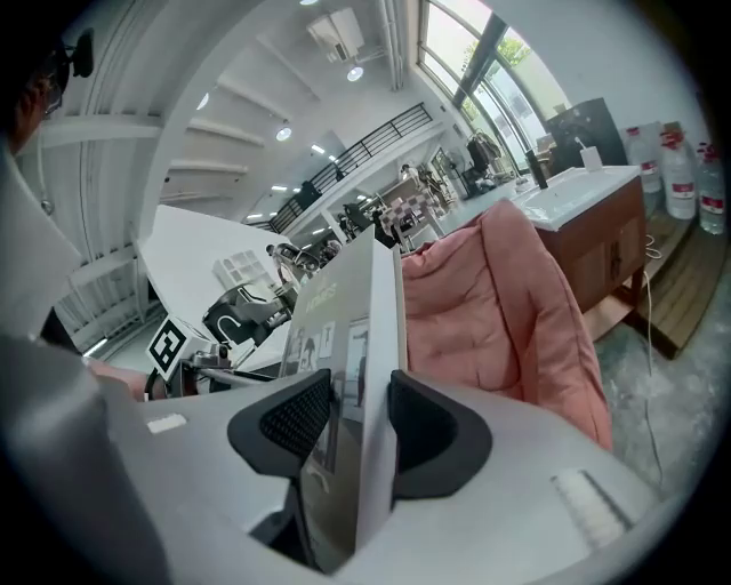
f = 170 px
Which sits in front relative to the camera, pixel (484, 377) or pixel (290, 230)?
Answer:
Pixel (484, 377) is nearer the lens.
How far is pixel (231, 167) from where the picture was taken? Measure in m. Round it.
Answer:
The camera is 4.4 meters from pixel (231, 167).
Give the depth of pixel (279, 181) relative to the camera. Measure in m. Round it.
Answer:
The camera is 6.1 meters from pixel (279, 181).
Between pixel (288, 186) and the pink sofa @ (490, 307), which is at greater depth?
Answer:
That's pixel (288, 186).
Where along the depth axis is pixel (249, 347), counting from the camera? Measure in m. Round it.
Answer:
Roughly 1.3 meters from the viewpoint.
